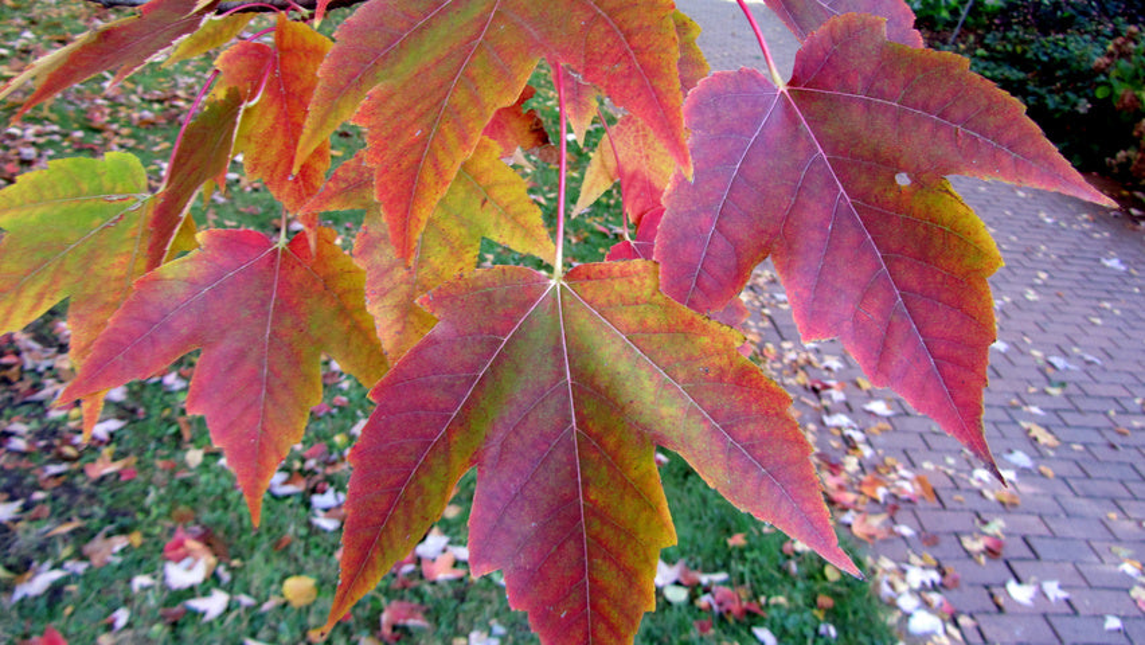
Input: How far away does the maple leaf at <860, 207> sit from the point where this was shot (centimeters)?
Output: 15.8 centimetres.
